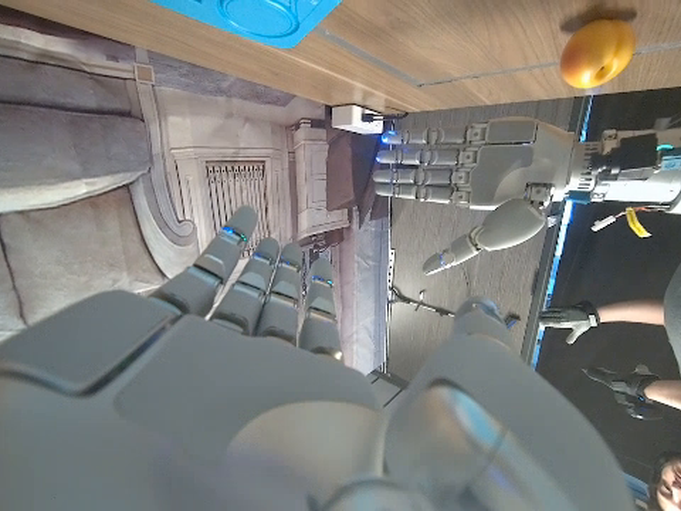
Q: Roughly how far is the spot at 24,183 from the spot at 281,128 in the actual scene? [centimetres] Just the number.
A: 46
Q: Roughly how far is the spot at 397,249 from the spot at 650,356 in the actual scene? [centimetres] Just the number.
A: 126
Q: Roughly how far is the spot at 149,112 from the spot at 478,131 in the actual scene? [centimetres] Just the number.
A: 49
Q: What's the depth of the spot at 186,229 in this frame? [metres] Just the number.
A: 0.56
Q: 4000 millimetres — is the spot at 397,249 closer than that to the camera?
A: yep
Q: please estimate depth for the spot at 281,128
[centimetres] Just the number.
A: 71
